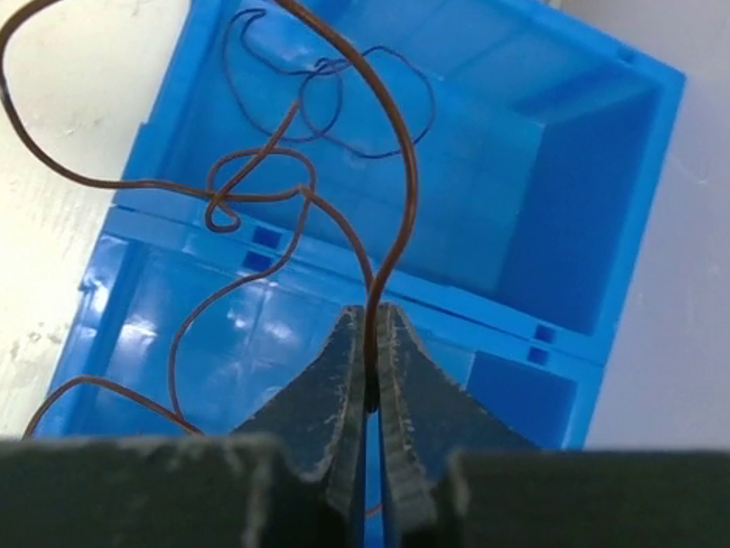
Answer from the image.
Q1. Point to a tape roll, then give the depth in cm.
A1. I can't spot any tape roll.

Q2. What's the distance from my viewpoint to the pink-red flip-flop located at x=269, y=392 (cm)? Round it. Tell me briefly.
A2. This image doesn't seem to have a pink-red flip-flop in it.

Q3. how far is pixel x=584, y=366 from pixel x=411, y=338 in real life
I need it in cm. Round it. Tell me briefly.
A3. I'd say 22 cm.

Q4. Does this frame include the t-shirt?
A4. nope

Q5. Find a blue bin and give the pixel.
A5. x=590, y=144

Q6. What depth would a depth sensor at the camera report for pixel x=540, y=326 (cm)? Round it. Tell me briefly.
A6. Estimated at 31 cm.

